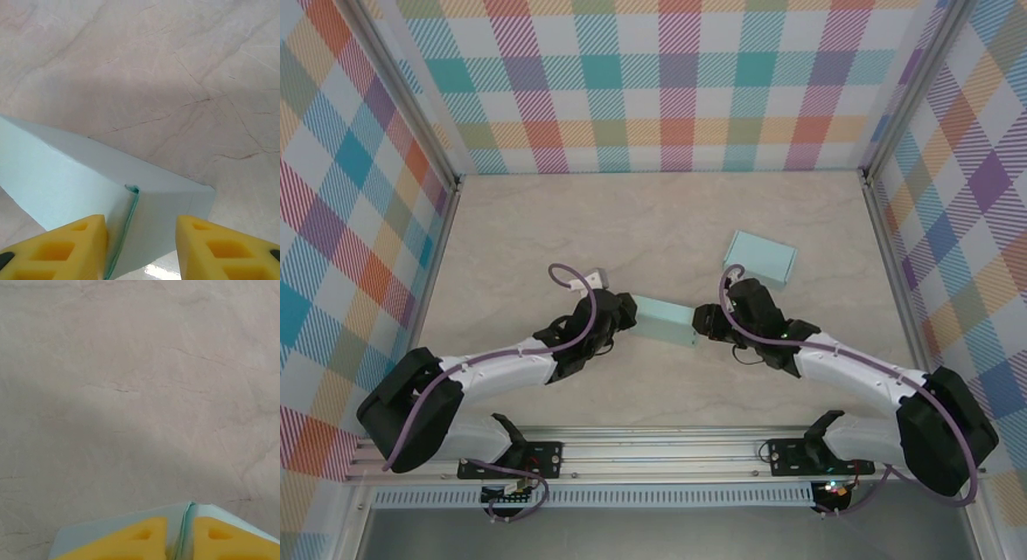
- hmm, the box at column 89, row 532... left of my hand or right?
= left
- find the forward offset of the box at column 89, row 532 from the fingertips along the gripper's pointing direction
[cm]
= 4.3
